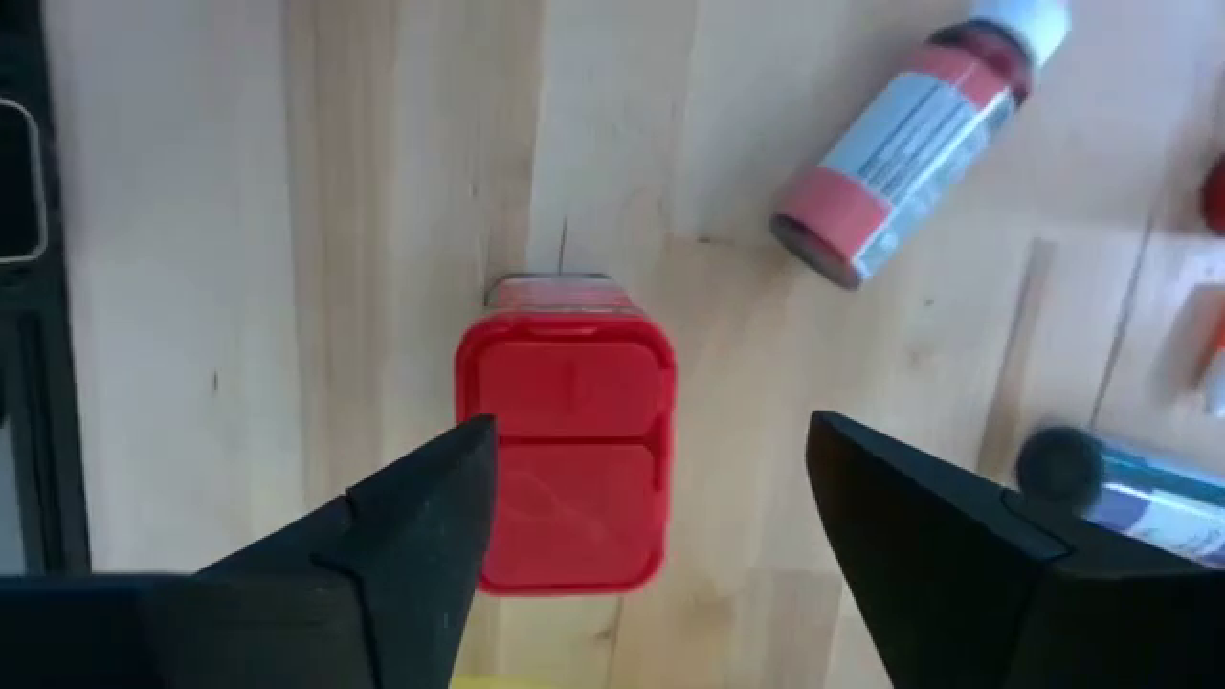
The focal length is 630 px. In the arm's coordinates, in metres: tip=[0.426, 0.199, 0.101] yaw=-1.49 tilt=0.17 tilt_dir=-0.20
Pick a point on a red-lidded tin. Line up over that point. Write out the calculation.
Red-lidded tin: at (563, 356)
Going straight down, the gripper lands at: (652, 403)
Gap right in the image ~ -0.019 m
Gap up in the image ~ 0.011 m
Image right, in the arm's axes = (cos(yaw), sin(yaw)) = (cos(-1.49), sin(-1.49)) = (0.081, -0.997)
Image up, in the arm's axes = (-sin(yaw), cos(yaw)) = (0.997, 0.081)
Move = gap right * image right + gap up * image up = -0.019 * (0.081, -0.997) + 0.011 * (0.997, 0.081) = (0.009, 0.020) m
New position = tip + move = (0.426, 0.199) + (0.009, 0.020) = (0.435, 0.219) m
Length of the move = sqrt(0.009**2 + 0.020**2) = 0.022 m
Already lined up (within 0.02 m)? 0.022 >= 0.02, so no
